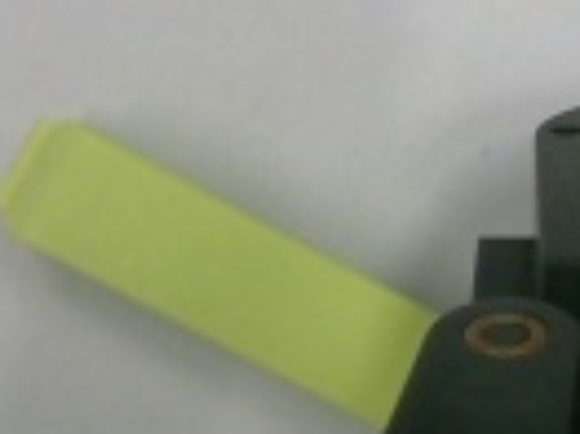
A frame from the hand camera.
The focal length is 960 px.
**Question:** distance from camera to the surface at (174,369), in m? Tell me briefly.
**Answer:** Around 0.110 m.

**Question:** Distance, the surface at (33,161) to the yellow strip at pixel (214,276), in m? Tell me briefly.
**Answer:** About 0.022 m.

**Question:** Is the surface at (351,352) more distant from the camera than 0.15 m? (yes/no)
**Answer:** no

